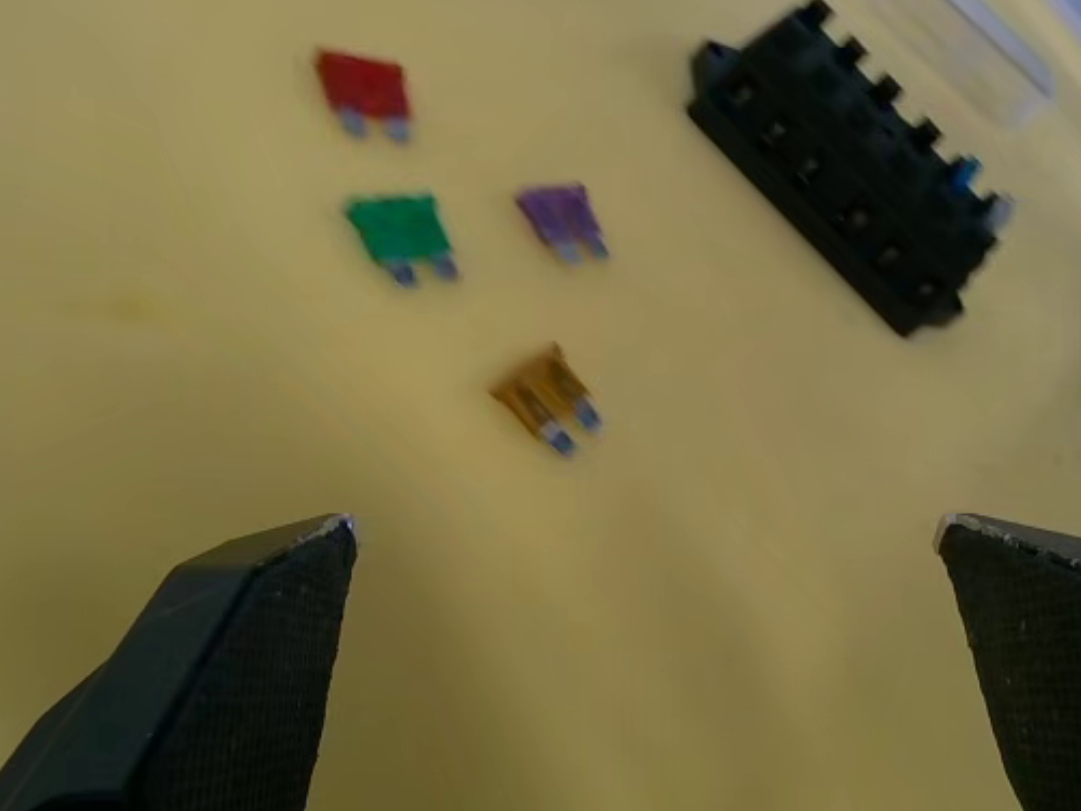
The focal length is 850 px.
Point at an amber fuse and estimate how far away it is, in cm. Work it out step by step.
Location: (540, 395)
Opposite edges: (518, 363), (577, 432)
Size in the image = √((577 − 518)² + (432 − 363)²) = 91 px
True size ≈ 1.8 cm
Distance = focal length × true size / size in the image = 850 × 1.8 / 91 = 16.8 cm
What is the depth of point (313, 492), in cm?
13.3
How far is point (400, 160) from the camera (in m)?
0.18
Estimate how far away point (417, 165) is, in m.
0.18
